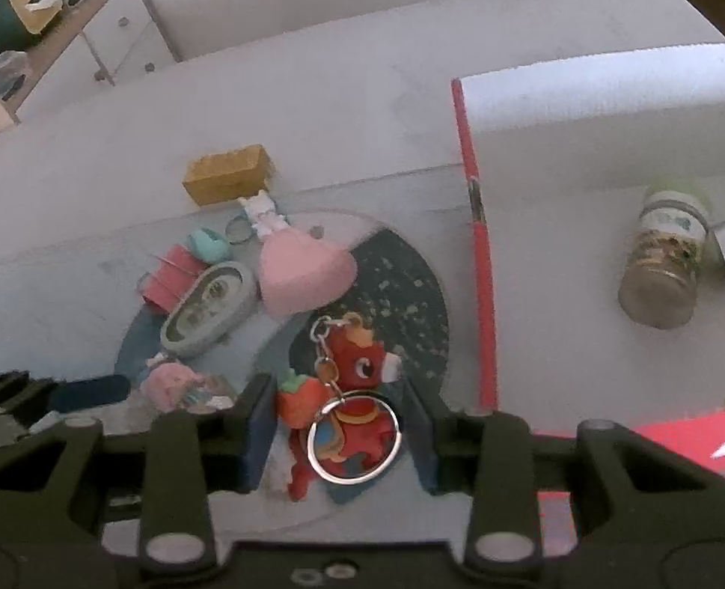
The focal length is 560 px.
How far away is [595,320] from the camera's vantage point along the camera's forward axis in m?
0.296

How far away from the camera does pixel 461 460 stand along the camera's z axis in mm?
97

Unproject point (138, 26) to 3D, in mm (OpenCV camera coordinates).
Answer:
(-521, -620, 1116)

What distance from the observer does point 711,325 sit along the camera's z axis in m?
0.270

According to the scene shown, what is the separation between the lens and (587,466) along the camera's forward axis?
0.081m

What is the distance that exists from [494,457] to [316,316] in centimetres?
28.0

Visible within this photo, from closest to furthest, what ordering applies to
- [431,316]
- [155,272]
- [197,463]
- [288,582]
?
[288,582], [197,463], [431,316], [155,272]

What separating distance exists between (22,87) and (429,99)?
752 millimetres

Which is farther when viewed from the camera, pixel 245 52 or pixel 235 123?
pixel 245 52

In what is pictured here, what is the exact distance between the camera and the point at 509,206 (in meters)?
0.362

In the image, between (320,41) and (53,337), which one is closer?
(53,337)

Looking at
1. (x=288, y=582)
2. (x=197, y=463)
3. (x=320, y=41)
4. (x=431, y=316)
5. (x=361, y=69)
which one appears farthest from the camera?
(x=320, y=41)

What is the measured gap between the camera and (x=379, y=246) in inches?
14.96

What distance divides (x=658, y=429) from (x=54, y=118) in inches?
32.38

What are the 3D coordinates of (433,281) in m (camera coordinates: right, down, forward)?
(0.045, -0.008, 0.350)

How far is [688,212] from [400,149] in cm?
23.6

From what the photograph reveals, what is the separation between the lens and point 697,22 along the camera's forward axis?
1.424ft

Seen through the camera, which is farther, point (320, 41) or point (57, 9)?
point (57, 9)

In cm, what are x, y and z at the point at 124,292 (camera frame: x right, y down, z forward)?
(-19.5, 0.0, 42.8)

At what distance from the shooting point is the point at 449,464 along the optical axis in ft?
0.321

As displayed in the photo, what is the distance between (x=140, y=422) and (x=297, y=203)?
205 millimetres

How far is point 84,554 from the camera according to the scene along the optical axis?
52 millimetres

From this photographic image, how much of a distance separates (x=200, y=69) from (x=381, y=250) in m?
0.408
